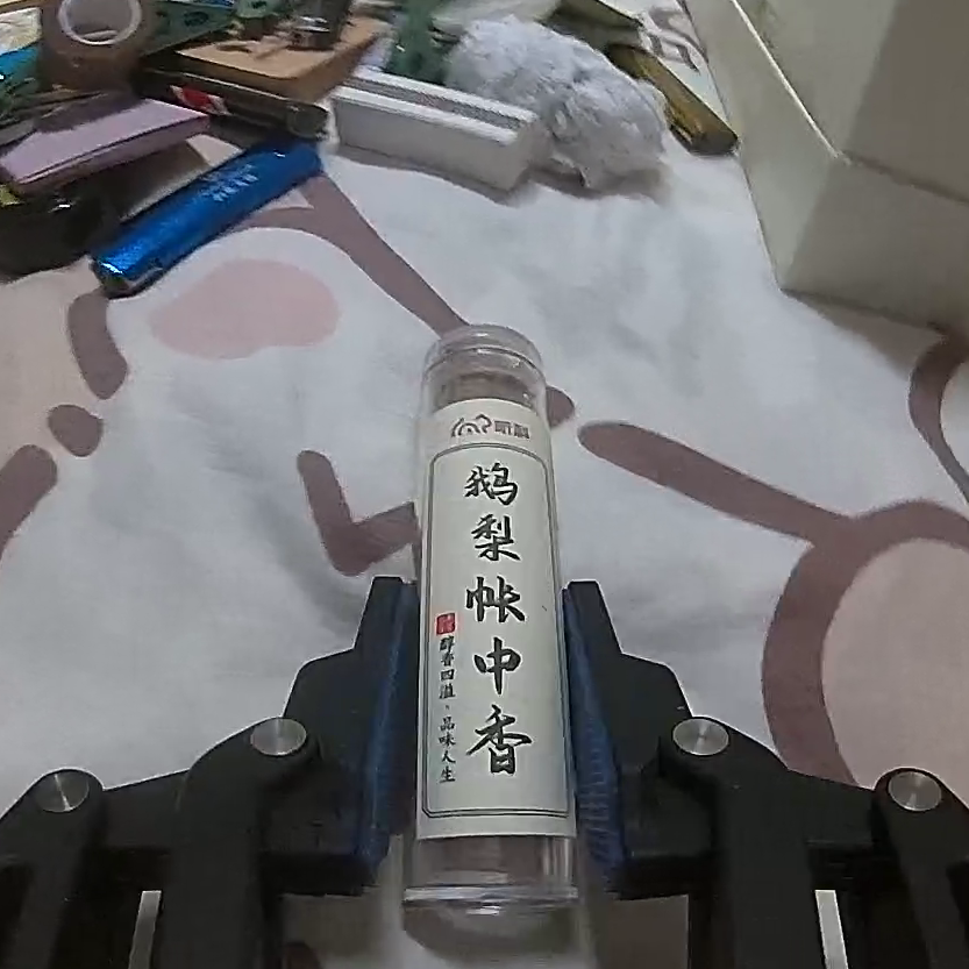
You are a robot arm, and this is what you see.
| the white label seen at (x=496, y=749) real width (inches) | 0.8 |
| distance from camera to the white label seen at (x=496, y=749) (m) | 0.089 |
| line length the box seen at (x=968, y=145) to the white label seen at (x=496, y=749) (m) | 0.192 |
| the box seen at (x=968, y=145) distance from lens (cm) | 15.7 |
